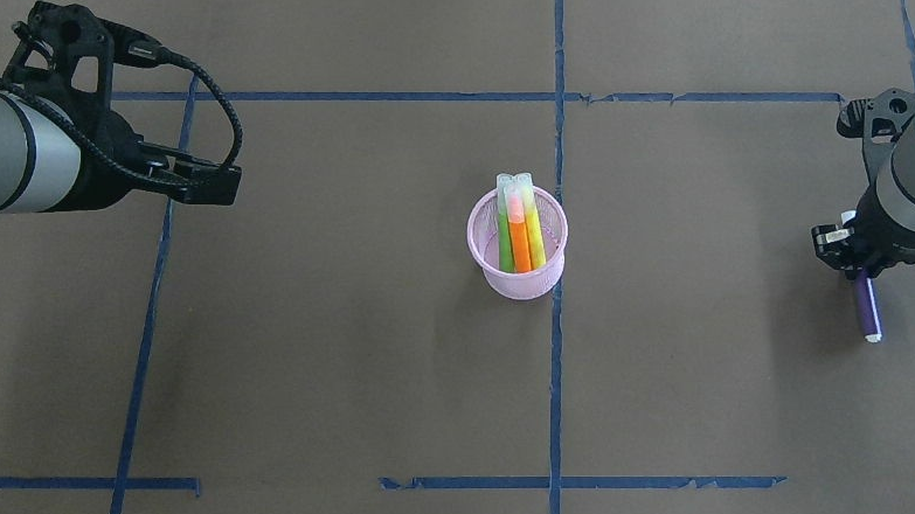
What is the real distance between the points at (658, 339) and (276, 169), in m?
0.436
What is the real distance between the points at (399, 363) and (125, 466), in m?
0.264
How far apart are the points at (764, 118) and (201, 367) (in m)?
0.629
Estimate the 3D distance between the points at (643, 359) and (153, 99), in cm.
59.8
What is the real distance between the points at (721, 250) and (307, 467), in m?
0.451
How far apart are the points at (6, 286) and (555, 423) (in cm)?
56.6
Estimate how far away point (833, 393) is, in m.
0.790
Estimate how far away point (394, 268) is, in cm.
82.7
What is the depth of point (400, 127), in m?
0.887
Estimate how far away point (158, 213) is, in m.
0.848
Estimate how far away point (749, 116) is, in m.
0.892
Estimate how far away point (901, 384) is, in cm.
79.2
